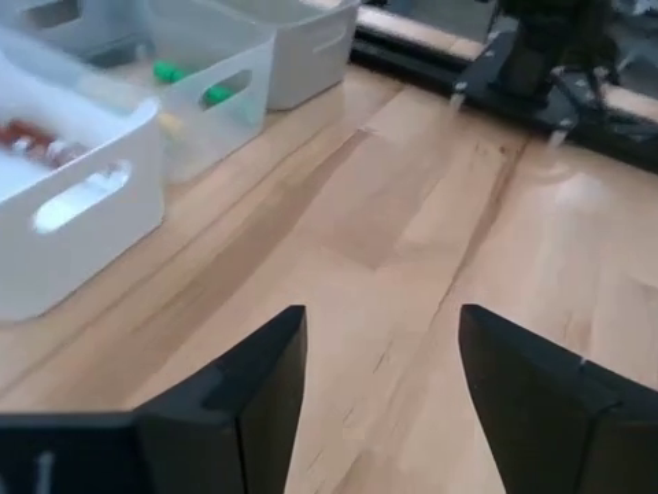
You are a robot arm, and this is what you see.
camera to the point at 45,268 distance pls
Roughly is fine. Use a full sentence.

The depth of the point at 45,268 is 233 millimetres.

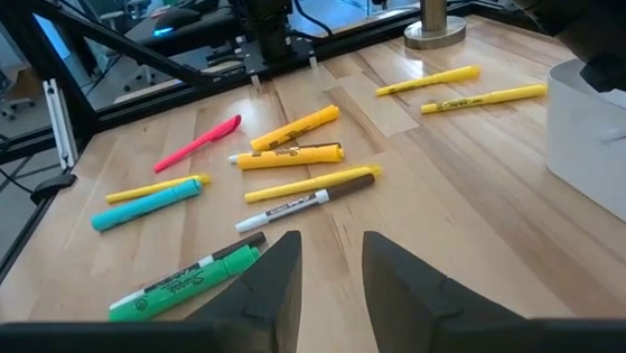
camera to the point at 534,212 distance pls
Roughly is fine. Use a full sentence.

The depth of the point at 534,212 is 279 millimetres.

